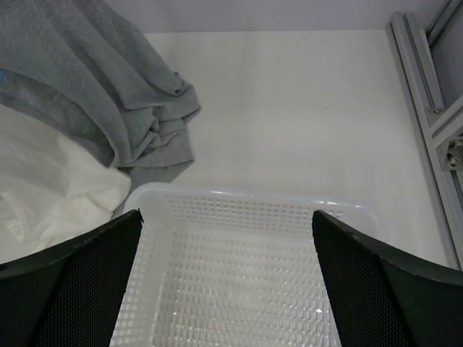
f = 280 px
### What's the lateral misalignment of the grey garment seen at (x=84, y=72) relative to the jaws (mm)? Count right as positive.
-185

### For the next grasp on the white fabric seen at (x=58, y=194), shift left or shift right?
left

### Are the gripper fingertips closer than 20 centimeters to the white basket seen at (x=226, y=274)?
no

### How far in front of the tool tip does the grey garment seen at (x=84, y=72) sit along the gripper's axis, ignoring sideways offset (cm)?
25.4

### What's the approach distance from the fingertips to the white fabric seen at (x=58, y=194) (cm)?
17.8

